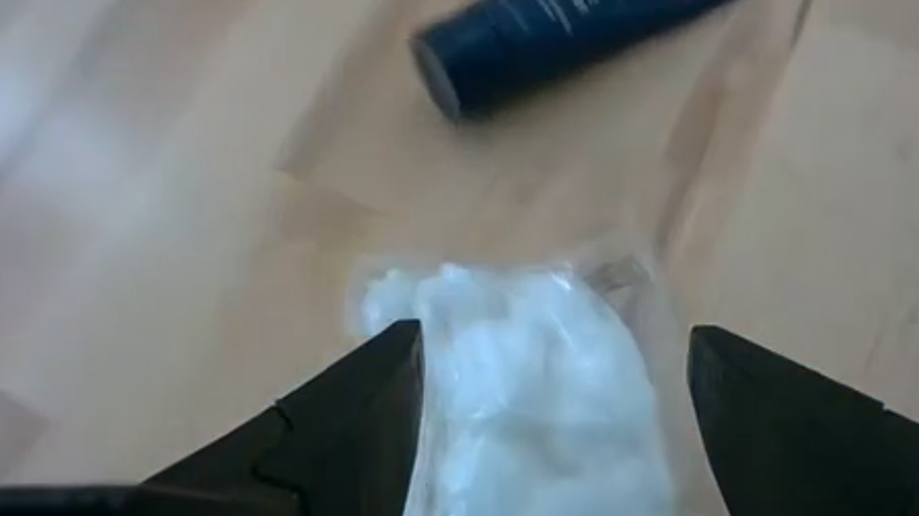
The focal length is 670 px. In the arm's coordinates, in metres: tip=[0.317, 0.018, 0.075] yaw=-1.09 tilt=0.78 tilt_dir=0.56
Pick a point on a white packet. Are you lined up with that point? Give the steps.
White packet: pixel (523, 399)
Spot straight below the gripper: (558, 410)
Gap right in the image ≈ -0.009 m
Gap up in the image ≈ 0.002 m
Image right, in the arm's axes = (cos(yaw), sin(yaw)) = (cos(-1.09), sin(-1.09)) = (0.462, -0.887)
Image up, in the arm's axes = (-sin(yaw), cos(yaw)) = (0.887, 0.462)
Move = gap right × image right + gap up × image up = -0.009 × (0.462, -0.887) + 0.002 × (0.887, 0.462) = (-0.002, 0.009) m
Goal = tip + move = (0.317, 0.018) + (-0.002, 0.009) = (0.315, 0.027) m
Distance to move = √((-0.002)² + 0.009²) = 0.009 m
Lined up (within 0.02 m)? 0.009 < 0.02, so yes
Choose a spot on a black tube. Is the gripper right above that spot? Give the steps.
Black tube: pixel (578, 5)
Spot straight below the gripper: (558, 410)
Gap right in the image ≈ 0.010 m
Gap up in the image ≈ 0.111 m
Image right, in the arm's axes = (cos(yaw), sin(yaw)) = (cos(-1.09), sin(-1.09)) = (0.462, -0.887)
Image up, in the arm's axes = (-sin(yaw), cos(yaw)) = (0.887, 0.462)
Move = gap right × image right + gap up × image up = 0.010 × (0.462, -0.887) + 0.111 × (0.887, 0.462) = (0.103, 0.042) m
Goal = tip + move = (0.317, 0.018) + (0.103, 0.042) = (0.420, 0.060) m
Distance to move = √(0.103² + 0.042²) = 0.111 m
Lined up (within 0.02 m)? 0.111 ≥ 0.02, so no
